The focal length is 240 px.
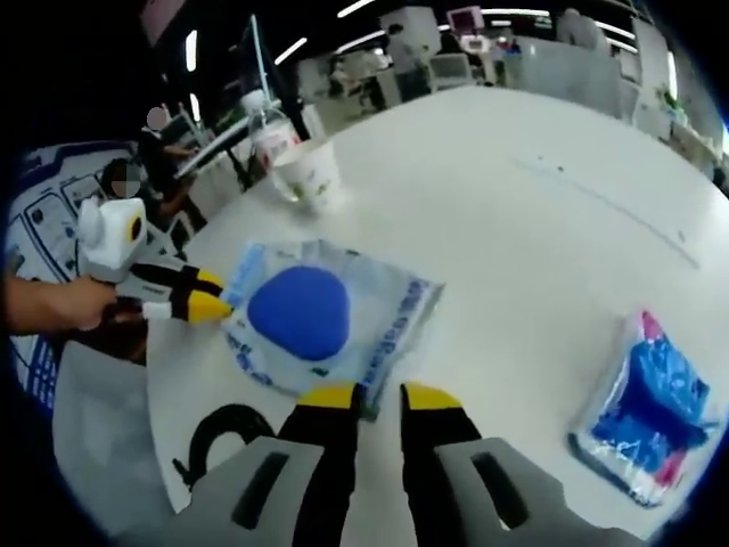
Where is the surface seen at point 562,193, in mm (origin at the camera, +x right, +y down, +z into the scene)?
(202, -91, 192)

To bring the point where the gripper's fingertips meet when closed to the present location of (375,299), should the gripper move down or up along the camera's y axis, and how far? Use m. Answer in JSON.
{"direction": "up", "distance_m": 0.040}

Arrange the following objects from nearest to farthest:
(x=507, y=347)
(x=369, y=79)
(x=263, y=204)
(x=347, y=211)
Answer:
(x=507, y=347)
(x=347, y=211)
(x=263, y=204)
(x=369, y=79)

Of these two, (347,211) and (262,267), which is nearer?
(262,267)

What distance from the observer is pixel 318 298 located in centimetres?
18.3

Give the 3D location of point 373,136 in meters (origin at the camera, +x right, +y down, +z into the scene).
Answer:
(-0.004, -0.289, 0.435)

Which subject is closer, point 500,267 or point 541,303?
point 541,303

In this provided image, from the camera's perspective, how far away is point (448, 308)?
159 millimetres

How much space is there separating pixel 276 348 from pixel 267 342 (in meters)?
0.013

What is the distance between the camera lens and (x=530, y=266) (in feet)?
0.514

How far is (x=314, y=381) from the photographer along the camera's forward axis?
0.488ft

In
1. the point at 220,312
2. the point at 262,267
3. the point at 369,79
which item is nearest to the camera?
the point at 220,312

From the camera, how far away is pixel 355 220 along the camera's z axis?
25.4 cm

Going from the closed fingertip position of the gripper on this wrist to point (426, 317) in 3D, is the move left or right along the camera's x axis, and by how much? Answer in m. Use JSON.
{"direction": "right", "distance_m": 0.022}

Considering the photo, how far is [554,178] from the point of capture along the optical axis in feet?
0.688

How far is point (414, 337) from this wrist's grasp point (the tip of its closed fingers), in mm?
30

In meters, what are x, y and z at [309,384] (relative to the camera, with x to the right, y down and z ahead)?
(-0.045, 0.073, 0.148)

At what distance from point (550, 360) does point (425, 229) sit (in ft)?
0.495

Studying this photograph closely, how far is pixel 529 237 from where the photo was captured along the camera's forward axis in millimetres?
173

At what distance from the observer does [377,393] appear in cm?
13.2

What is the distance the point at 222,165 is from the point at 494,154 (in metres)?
1.748

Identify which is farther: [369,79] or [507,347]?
[369,79]

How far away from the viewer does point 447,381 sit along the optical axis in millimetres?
129

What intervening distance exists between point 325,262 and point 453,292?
0.110m

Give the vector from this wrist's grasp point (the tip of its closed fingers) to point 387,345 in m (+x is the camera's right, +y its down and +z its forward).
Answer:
(-0.003, -0.012, 0.020)

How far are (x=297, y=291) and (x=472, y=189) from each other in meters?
0.202

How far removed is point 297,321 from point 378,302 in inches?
2.49
